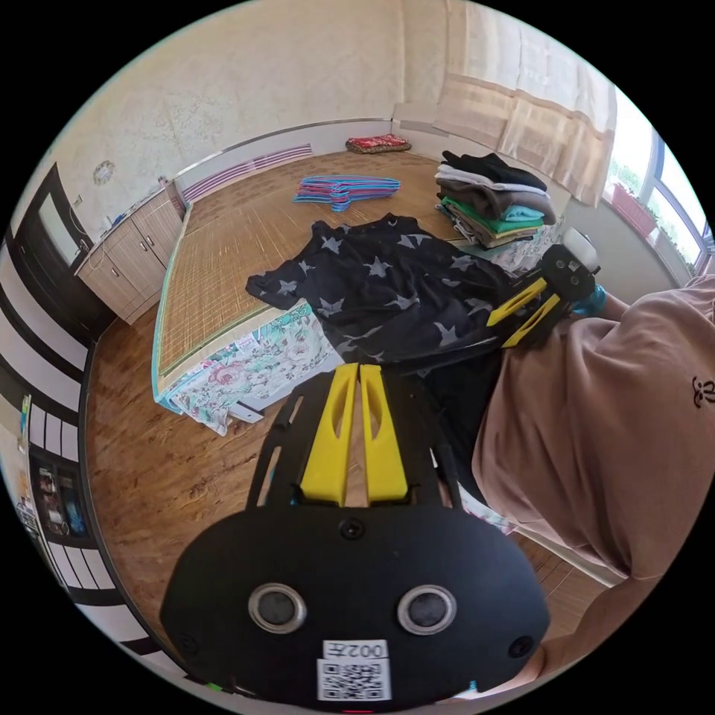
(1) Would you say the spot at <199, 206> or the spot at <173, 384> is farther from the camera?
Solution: spot at <199, 206>
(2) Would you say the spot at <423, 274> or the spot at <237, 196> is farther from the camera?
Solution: spot at <237, 196>
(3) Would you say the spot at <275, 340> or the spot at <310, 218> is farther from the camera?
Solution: spot at <310, 218>
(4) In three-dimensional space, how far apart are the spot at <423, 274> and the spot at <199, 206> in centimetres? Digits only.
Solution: 296.0
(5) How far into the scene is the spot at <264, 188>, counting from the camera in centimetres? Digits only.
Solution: 157.6
